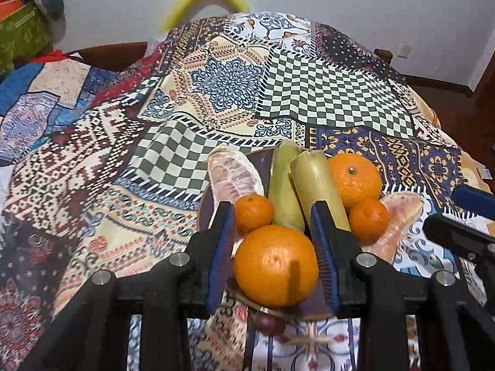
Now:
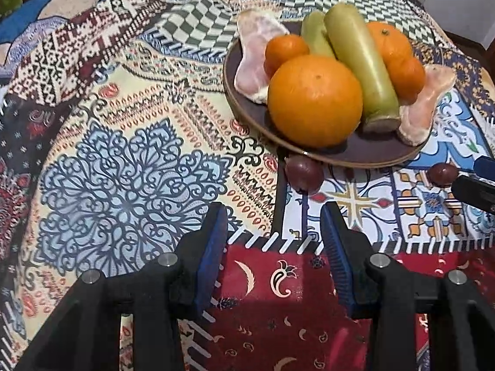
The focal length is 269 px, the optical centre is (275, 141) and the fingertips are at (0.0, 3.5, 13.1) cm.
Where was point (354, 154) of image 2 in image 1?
[314, 304]
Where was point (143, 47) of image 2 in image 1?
[122, 194]
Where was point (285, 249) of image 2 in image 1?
out of view
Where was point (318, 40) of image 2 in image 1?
[284, 185]
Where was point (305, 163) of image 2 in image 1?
[268, 320]
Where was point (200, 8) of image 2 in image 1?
[175, 136]
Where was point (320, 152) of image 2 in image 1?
[282, 307]
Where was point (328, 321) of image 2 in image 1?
out of view
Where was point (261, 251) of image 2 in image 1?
out of view
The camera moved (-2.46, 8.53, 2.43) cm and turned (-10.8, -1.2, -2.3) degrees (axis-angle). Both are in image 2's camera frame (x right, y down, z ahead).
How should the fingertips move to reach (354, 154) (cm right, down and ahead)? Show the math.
In image 1: (314, 304)
Lens distortion: too large to triangulate
Depth ≈ 18.3 cm
Right of the camera ≈ 5.6 cm
Down from the camera ≈ 0.9 cm
From the fingertips = (right, down, depth) - fingertips = (5.6, 0.9, 18.3) - (0.0, 3.5, 13.1) = (5.6, -2.6, 5.2) cm
Would the fingertips close on that exact spot? no
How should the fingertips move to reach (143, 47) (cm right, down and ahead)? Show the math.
In image 1: (122, 194)
Lens distortion: too large to triangulate
Depth ≈ 20.7 cm
Right of the camera ≈ -11.8 cm
Down from the camera ≈ -8.4 cm
From the fingertips = (right, down, depth) - fingertips = (-11.8, -8.4, 20.7) - (0.0, 3.5, 13.1) = (-11.8, -11.9, 7.6) cm
Would the fingertips close on that exact spot? no
